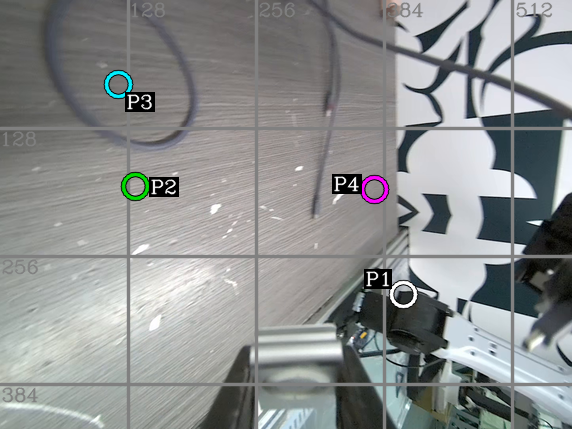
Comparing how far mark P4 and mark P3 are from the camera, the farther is mark P4.
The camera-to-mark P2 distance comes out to 21 centimeters.
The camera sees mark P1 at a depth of 45 centimeters.
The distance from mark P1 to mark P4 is 20 centimeters.
